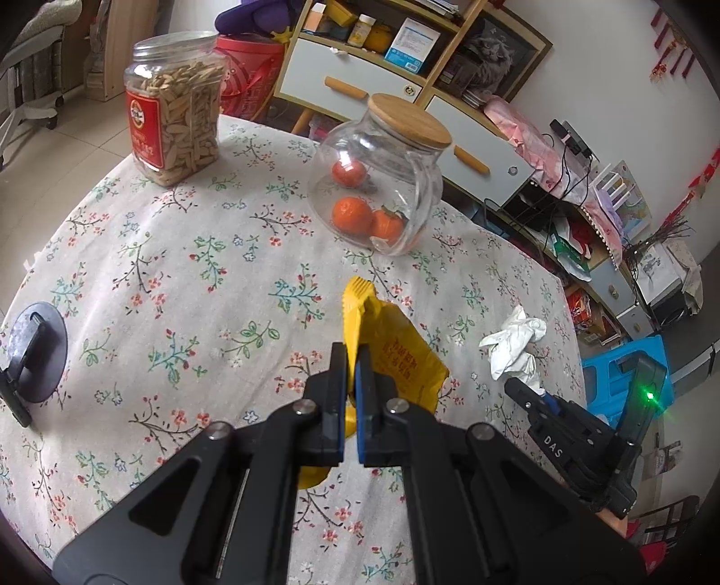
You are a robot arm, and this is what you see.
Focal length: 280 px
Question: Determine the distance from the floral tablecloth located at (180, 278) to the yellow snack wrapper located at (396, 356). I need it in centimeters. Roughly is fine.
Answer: About 17 centimeters

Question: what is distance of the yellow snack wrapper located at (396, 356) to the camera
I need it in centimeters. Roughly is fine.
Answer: About 15 centimeters

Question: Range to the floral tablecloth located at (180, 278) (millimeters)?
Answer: About 185 millimeters

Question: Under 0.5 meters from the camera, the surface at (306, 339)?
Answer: Yes

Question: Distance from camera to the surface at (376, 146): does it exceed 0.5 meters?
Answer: No

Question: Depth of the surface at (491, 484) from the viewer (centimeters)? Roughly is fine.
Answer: About 5 centimeters

